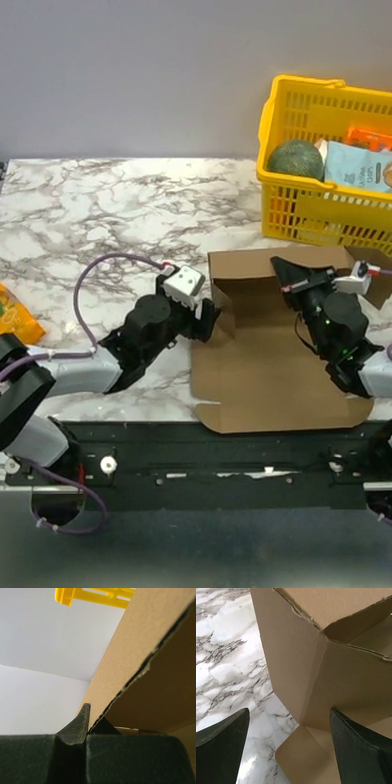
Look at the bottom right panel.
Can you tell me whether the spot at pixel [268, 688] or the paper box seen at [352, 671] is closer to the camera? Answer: The paper box seen at [352, 671].
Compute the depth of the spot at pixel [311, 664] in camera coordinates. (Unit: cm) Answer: 10.0 cm.
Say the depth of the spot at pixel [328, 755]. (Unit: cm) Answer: 21.8 cm.
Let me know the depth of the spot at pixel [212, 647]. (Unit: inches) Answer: 10.9 in.
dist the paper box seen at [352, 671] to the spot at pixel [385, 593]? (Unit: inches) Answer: 1.8 in.
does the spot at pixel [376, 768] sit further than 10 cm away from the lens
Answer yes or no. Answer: No.
